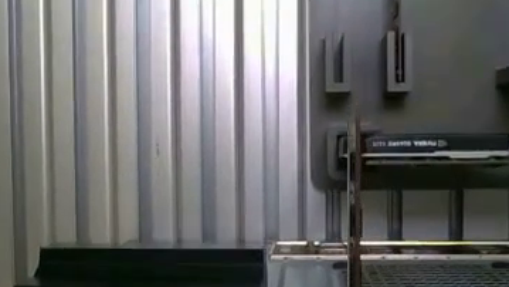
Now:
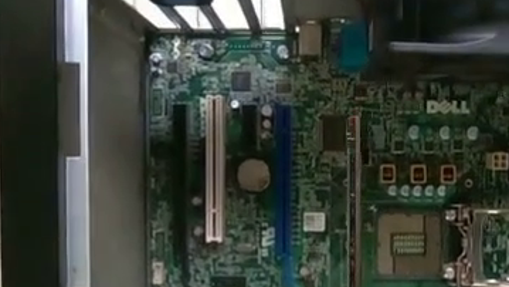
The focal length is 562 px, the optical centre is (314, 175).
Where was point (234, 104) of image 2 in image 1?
out of view
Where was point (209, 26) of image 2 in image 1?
hidden
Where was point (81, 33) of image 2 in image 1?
out of view
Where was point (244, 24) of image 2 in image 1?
hidden
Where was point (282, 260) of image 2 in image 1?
out of view
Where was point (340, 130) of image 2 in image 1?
out of view
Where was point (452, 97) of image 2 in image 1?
out of view
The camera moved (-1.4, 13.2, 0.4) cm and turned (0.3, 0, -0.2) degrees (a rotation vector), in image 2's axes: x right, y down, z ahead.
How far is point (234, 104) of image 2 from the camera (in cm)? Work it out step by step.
Same point in image 1: out of view, so can't triangulate
Depth by eye ≈ 32.9 cm
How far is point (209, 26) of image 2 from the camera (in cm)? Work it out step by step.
Same point in image 1: hidden, so can't triangulate
Depth by eye ≈ 32.5 cm
